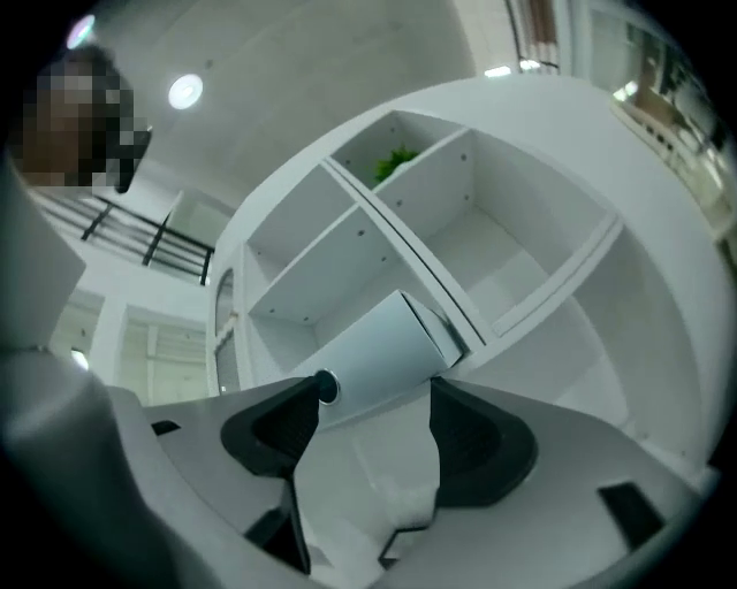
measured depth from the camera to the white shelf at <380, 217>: 10.9 in.
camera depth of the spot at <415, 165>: 11.0 in.
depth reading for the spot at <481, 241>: 16.0 in.
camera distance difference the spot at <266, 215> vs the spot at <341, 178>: 5.8 in.
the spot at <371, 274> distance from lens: 19.8 in.
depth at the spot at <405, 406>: 15.1 in.
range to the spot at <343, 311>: 21.5 in.
